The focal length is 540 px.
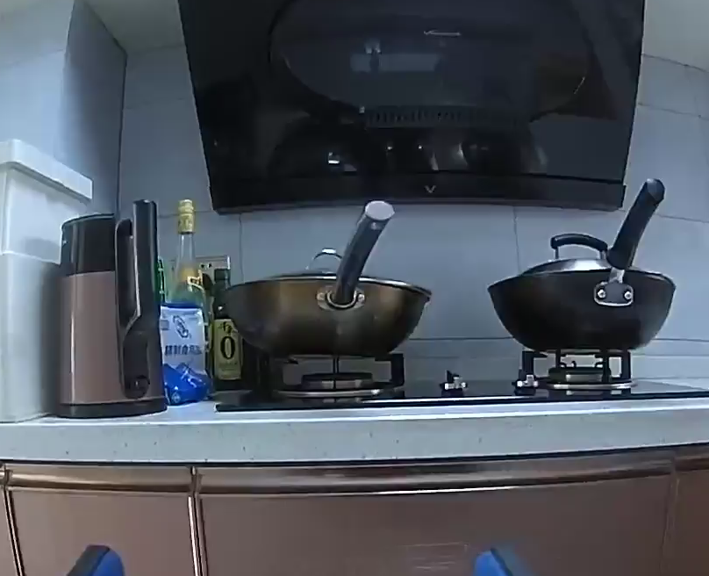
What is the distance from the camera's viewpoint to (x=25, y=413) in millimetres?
566

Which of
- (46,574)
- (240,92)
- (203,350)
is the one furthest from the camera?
(240,92)

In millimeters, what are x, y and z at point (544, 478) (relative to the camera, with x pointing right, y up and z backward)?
(211, -197, -535)

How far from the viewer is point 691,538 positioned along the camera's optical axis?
53.0cm

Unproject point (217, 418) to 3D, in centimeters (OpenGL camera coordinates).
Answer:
(-14.7, -13.7, -55.0)

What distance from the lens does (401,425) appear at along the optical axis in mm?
534

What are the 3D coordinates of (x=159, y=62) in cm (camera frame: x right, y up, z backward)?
(-45.6, 57.9, -119.5)

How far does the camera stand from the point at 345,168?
109.0 centimetres

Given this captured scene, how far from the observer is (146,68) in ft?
3.916

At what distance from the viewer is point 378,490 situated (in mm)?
533

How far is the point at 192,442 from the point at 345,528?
0.187 m

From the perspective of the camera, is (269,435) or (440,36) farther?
(440,36)

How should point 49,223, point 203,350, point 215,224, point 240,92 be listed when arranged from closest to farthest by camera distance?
point 49,223, point 203,350, point 240,92, point 215,224

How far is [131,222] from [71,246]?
0.330 ft

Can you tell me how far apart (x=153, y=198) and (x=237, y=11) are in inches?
18.93

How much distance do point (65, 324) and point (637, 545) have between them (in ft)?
2.479

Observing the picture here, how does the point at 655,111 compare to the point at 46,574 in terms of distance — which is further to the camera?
the point at 655,111

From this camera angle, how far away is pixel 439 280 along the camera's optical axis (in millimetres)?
1137

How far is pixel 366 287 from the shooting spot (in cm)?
71.3

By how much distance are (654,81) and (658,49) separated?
9.4 cm

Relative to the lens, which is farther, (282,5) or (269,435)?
(282,5)

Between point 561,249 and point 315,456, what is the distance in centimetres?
56.6

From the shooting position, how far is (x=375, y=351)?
0.818 metres
